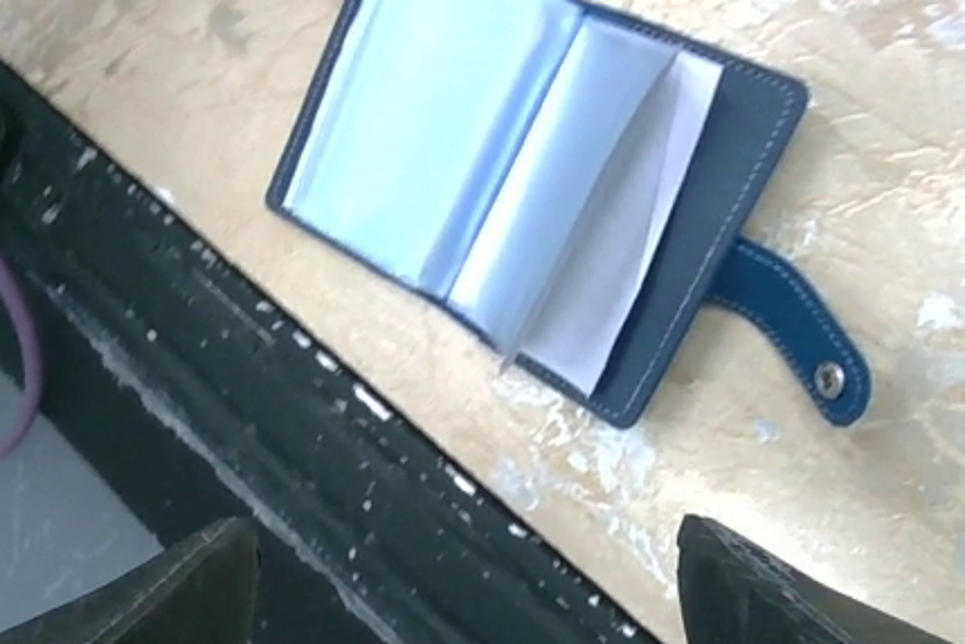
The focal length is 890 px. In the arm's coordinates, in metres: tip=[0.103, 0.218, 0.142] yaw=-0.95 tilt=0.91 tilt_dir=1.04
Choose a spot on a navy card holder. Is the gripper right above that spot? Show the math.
Navy card holder: at (538, 158)
Where the gripper would land: (672, 464)
Offset right in the picture ≈ -0.036 m
Offset up in the picture ≈ 0.089 m
Picture right, in the arm's axes = (cos(yaw), sin(yaw)) = (cos(-0.95), sin(-0.95)) = (0.582, -0.813)
Picture up, in the arm's axes = (-sin(yaw), cos(yaw)) = (0.813, 0.582)
Move = offset right × picture right + offset up × picture up = -0.036 × (0.582, -0.813) + 0.089 × (0.813, 0.582) = (0.051, 0.081) m
Target = tip + move = (0.103, 0.218) + (0.051, 0.081) = (0.154, 0.299) m
Distance to move = √(0.051² + 0.081²) = 0.096 m
Lined up (within 0.02 m)? 0.096 ≥ 0.02, so no
